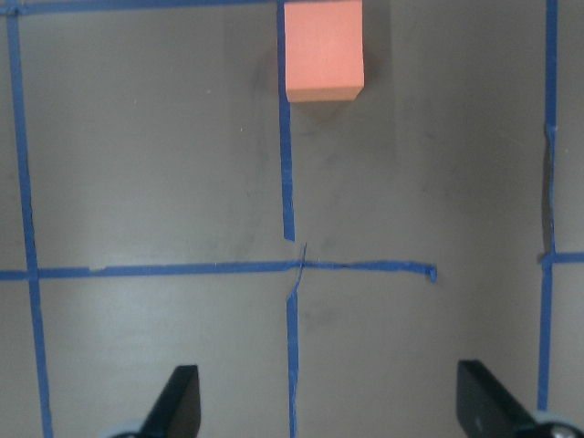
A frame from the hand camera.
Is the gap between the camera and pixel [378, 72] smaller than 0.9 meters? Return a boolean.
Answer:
True
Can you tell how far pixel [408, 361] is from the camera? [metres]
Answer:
0.401 meters.
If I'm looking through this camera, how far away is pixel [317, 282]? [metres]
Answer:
0.395 meters.
